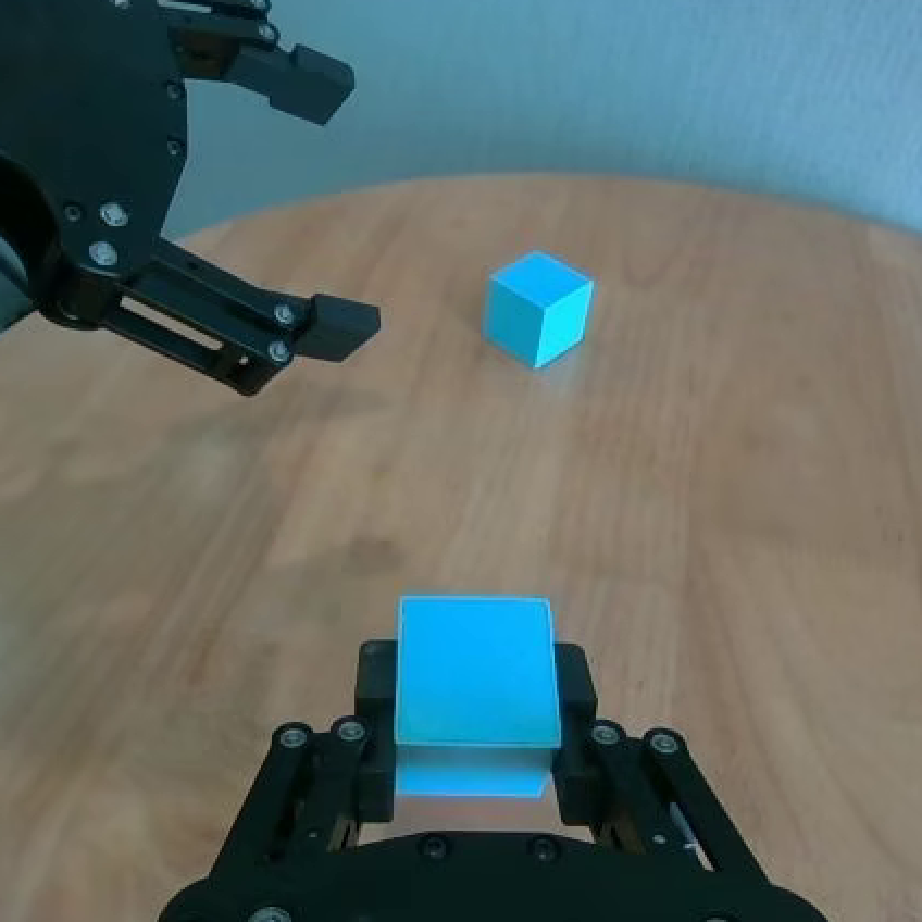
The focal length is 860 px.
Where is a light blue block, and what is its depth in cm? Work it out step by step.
Location: (477, 725)
Endpoints: (477, 596), (477, 794)
Span in the image = 794 - 596 = 198 px
True span: about 3.7 cm
Depth = focal length * true span / span in the image = 860 * 3.7 / 198 = 16.1 cm
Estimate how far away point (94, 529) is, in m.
0.283
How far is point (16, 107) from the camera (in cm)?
17.1
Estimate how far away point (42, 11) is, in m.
0.182
